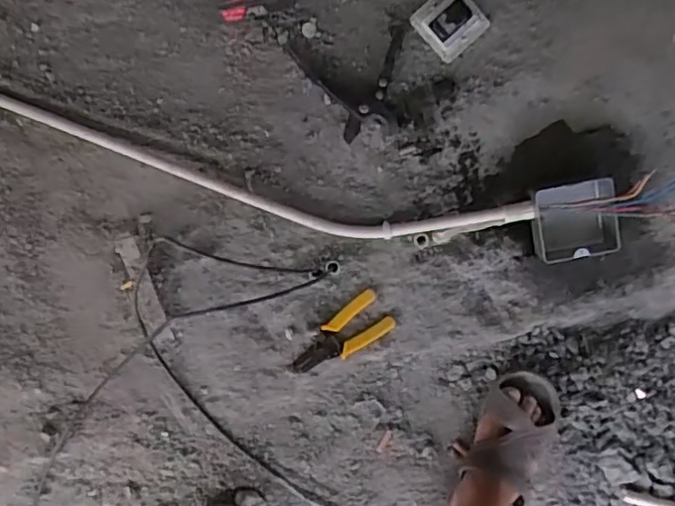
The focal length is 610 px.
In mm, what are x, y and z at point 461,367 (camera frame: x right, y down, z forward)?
(180, 167, 887)

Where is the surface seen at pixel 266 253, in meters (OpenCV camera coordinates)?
(-0.100, 0.001, 0.864)

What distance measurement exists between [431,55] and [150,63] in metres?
0.386

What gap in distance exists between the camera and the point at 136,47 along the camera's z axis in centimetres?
83.8

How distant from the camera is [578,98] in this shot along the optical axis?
840 millimetres

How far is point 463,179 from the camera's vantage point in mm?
856

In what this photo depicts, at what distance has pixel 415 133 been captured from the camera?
84.3cm

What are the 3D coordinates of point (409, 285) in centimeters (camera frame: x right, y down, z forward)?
(10.2, 4.6, 86.3)

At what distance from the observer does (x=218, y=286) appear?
2.839ft

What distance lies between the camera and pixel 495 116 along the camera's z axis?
0.848 m

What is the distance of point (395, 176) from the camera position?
0.853m

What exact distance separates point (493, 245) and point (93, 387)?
0.601 m

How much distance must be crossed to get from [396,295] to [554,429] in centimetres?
29.3

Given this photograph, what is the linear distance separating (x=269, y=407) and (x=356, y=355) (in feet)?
0.487

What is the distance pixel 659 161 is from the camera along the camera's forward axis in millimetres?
854

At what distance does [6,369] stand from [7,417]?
0.070 metres

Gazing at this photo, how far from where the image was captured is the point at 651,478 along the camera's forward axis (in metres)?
0.873

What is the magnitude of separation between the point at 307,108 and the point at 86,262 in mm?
377
